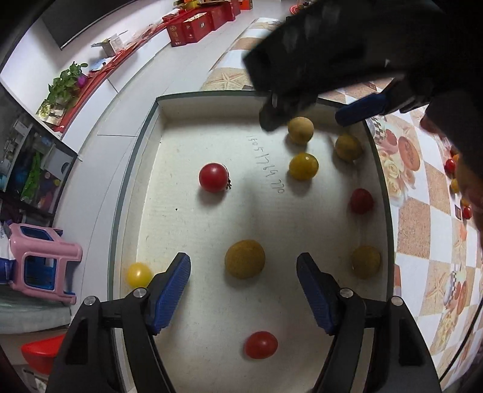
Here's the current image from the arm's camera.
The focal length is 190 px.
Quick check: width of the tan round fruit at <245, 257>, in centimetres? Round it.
Close to 3 centimetres.
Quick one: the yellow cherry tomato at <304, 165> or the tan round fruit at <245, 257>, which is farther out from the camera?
The farther one is the yellow cherry tomato.
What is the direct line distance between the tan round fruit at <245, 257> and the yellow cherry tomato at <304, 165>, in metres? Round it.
About 0.08 metres apart.
